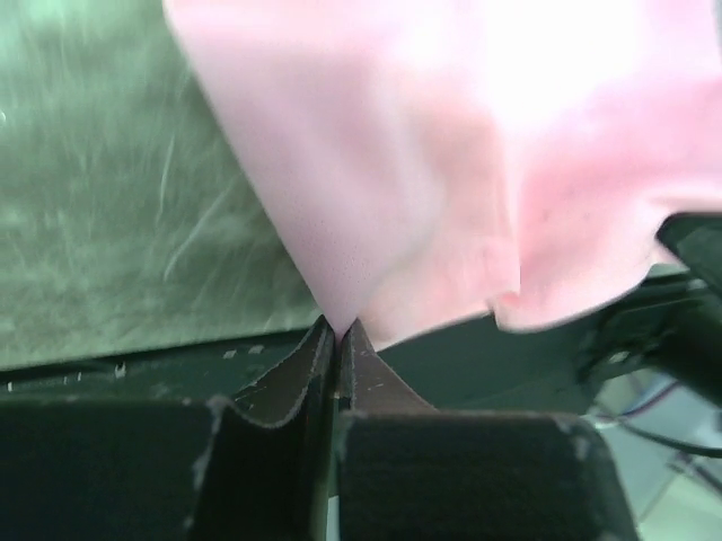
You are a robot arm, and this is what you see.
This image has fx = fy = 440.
1. How distant is the surface at (33, 200) from the surface at (191, 28) in centimetres? Use a full sentence.
Measured in 3D, the distance from the surface at (191, 28) to the surface at (33, 200) is 6.7 cm.
2. Please tell me the depth of the surface at (33, 200) as seen from the camera. (Unit: centimetres) Use a full sentence.
The distance between the camera and the surface at (33, 200) comes out to 12.6 cm.
3. What is the depth value of the surface at (191, 28) in centimetres? Use a full sentence.
The surface at (191, 28) appears at a camera distance of 12.3 cm.
4. Quick one: depth of the surface at (384, 275) in centimetres? Use a full sentence.
The distance between the lens and the surface at (384, 275) is 17.2 cm.
5. Distance of the surface at (583, 523) relative to the surface at (531, 214) in centimetres? Use a full sentence.
The actual distance between the surface at (531, 214) and the surface at (583, 523) is close to 17.9 cm.
6. Can you tell how far the surface at (474, 363) is from the camera in centimetres? Use a full sentence.
The distance between the lens and the surface at (474, 363) is 26.4 cm.
7. The surface at (137, 272) or the surface at (583, 523), farther from camera? Use a full sentence.
Measured from the camera, the farther of the surface at (137, 272) and the surface at (583, 523) is the surface at (137, 272).
